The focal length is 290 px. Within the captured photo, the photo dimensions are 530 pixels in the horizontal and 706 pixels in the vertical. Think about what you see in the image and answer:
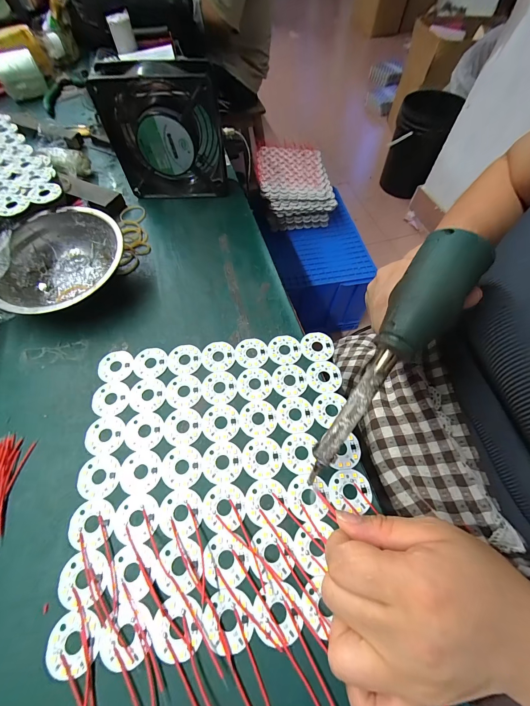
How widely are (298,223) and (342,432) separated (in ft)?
3.265

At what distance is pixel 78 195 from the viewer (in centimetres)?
35.3

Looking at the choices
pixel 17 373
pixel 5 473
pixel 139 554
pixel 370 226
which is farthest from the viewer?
pixel 370 226

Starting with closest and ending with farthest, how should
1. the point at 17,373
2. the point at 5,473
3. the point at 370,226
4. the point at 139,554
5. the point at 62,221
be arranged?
the point at 139,554
the point at 5,473
the point at 17,373
the point at 62,221
the point at 370,226

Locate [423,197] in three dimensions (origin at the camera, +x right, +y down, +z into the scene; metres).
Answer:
(0.801, -0.788, 1.450)

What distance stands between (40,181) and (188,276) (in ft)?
0.559

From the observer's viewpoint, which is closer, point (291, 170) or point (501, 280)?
point (501, 280)

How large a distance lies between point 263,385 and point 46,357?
20.2 centimetres

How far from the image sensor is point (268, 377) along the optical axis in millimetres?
253

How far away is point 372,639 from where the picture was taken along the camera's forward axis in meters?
0.146

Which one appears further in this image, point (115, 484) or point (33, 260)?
point (33, 260)

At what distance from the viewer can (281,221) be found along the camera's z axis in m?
1.004

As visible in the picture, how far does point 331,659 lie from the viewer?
0.150m

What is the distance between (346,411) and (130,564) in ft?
0.576

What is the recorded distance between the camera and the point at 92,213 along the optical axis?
29.5 centimetres

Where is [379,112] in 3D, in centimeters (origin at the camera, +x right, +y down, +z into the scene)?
(82.2, -172.3, 204.6)

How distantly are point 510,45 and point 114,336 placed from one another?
147.7 centimetres

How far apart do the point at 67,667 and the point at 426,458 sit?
0.290 m

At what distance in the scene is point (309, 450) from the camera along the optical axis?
225 mm

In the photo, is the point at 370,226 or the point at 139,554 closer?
the point at 139,554

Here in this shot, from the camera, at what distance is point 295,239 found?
40.96 inches

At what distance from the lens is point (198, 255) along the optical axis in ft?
1.077

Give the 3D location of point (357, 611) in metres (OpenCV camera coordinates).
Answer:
(0.048, 0.136, 0.150)
